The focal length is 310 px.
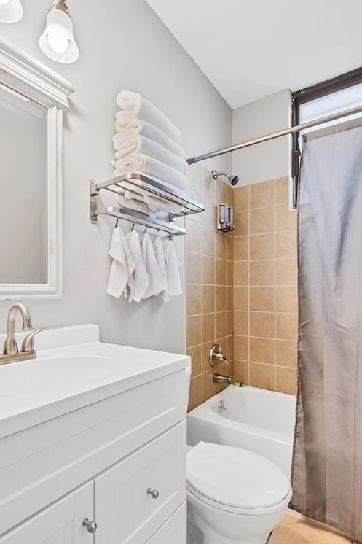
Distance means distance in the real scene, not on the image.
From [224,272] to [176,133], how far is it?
3.66 feet

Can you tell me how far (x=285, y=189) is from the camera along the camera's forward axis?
2.34 m

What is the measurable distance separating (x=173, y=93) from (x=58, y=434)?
1.87 metres

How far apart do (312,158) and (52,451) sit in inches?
61.7

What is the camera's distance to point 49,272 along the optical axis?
108cm

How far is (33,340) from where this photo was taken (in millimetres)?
979

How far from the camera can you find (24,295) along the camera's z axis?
993 mm

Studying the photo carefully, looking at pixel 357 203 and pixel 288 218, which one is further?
pixel 288 218

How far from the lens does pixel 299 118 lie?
247 cm

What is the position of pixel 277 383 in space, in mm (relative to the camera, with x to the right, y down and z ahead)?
(705, 825, 2243)

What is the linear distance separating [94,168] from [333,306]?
3.96ft

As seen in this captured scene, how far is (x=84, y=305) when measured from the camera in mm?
1205

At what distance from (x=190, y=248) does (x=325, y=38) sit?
1451mm

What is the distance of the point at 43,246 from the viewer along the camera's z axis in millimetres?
1084

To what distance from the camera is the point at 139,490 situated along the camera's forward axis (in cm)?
75

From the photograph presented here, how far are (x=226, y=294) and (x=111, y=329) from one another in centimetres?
125

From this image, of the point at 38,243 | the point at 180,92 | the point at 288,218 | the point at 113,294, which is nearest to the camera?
the point at 38,243

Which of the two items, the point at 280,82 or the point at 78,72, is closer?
the point at 78,72

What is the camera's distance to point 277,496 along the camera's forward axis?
1.08m

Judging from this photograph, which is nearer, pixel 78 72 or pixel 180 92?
pixel 78 72

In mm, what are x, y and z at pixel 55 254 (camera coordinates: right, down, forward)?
(-450, -57, 1106)

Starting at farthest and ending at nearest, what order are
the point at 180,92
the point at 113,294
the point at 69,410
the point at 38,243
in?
the point at 180,92 → the point at 113,294 → the point at 38,243 → the point at 69,410

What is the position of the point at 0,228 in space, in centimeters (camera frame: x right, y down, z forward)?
(-58, -13, 98)
